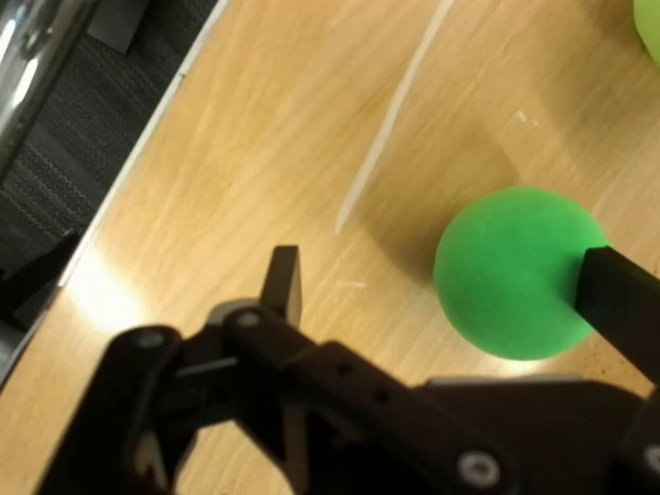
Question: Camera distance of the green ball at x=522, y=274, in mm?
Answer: 153 millimetres

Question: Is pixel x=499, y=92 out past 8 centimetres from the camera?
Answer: yes

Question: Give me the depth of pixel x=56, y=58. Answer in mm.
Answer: 192 millimetres

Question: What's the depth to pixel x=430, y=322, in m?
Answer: 0.199 metres

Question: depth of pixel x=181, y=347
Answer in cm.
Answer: 10.5 centimetres

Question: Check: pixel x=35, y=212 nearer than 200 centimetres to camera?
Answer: yes

